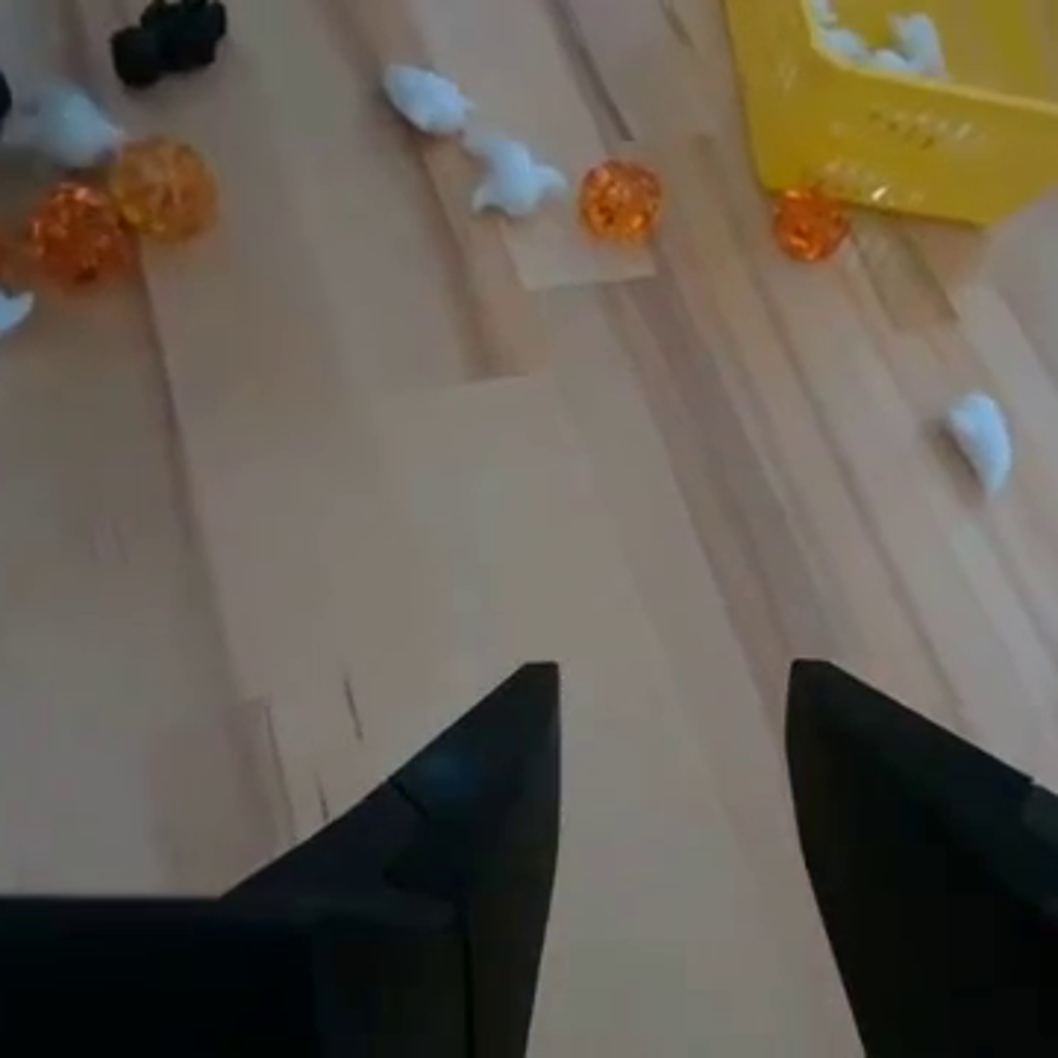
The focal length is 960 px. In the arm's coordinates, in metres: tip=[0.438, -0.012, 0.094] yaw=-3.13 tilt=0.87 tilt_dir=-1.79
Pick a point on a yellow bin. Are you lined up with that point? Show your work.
Yellow bin: pixel (953, 148)
Spot straight below the gripper: (506, 844)
Offset right in the picture ~ 0.117 m
Offset up in the picture ~ 0.195 m
Picture right, in the arm's axes = (cos(yaw), sin(yaw)) = (cos(-3.13), sin(-3.13)) = (-1.000, -0.012)
Picture up, in the arm's axes = (-sin(yaw), cos(yaw)) = (0.012, -1.000)
Move = offset right * picture right + offset up * picture up = 0.117 * (-1.000, -0.012) + 0.195 * (0.012, -1.000) = (-0.115, -0.196) m
Target = tip + move = (0.438, -0.012) + (-0.115, -0.196) = (0.323, -0.208) m
Distance to move = sqrt((-0.115)**2 + (-0.196)**2) = 0.227 m
Lined up (within 0.02 m)? 0.227 >= 0.02, so no
